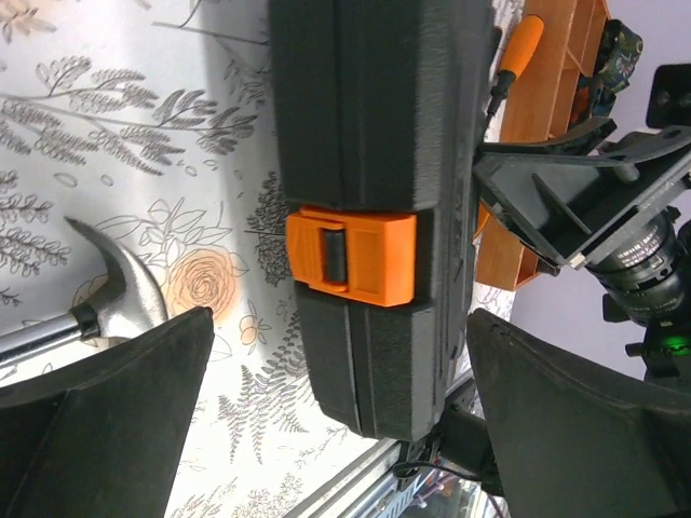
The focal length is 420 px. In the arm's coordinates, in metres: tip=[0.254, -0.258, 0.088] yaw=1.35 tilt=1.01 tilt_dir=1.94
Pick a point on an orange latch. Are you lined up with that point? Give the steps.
Orange latch: pixel (356, 256)
Spot straight below the gripper: (202, 266)
Gap right in the picture ≈ 0.022 m
Gap up in the picture ≈ 0.015 m
Picture right, in the arm's axes = (cos(yaw), sin(yaw)) = (cos(1.35), sin(1.35)) = (0.219, 0.976)
Picture up, in the arm's axes = (-sin(yaw), cos(yaw)) = (-0.976, 0.219)
Move = gap right × picture right + gap up × picture up = 0.022 × (0.219, 0.976) + 0.015 × (-0.976, 0.219) = (-0.010, 0.025) m
Goal = tip + move = (0.254, -0.258) + (-0.010, 0.025) = (0.244, -0.233) m
Length of the move = √((-0.010)² + 0.025²) = 0.027 m
Lined up (within 0.02 m)? 0.027 ≥ 0.02, so no
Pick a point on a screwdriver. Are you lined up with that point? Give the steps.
Screwdriver: pixel (524, 40)
Spot straight below the gripper: (202, 266)
Gap right in the picture ≈ 0.363 m
Gap up in the picture ≈ 0.124 m
Picture right, in the arm's axes = (cos(yaw), sin(yaw)) = (cos(1.35), sin(1.35)) = (0.219, 0.976)
Picture up, in the arm's axes = (-sin(yaw), cos(yaw)) = (-0.976, 0.219)
Move = gap right × picture right + gap up × picture up = 0.363 × (0.219, 0.976) + 0.124 × (-0.976, 0.219) = (-0.042, 0.381) m
Goal = tip + move = (0.254, -0.258) + (-0.042, 0.381) = (0.212, 0.123) m
Length of the move = √((-0.042)² + 0.381²) = 0.383 m
Lined up (within 0.02 m)? 0.383 ≥ 0.02, so no
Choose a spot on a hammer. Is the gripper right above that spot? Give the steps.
Hammer: pixel (127, 307)
Spot straight below the gripper: (202, 266)
Gap right in the picture ≈ -0.043 m
Gap up in the picture ≈ 0.003 m
Picture right, in the arm's axes = (cos(yaw), sin(yaw)) = (cos(1.35), sin(1.35)) = (0.219, 0.976)
Picture up, in the arm's axes = (-sin(yaw), cos(yaw)) = (-0.976, 0.219)
Move = gap right × picture right + gap up × picture up = -0.043 × (0.219, 0.976) + 0.003 × (-0.976, 0.219) = (-0.012, -0.041) m
Goal = tip + move = (0.254, -0.258) + (-0.012, -0.041) = (0.242, -0.299) m
Length of the move = √((-0.012)² + (-0.041)²) = 0.043 m
Lined up (within 0.02 m)? 0.043 ≥ 0.02, so no
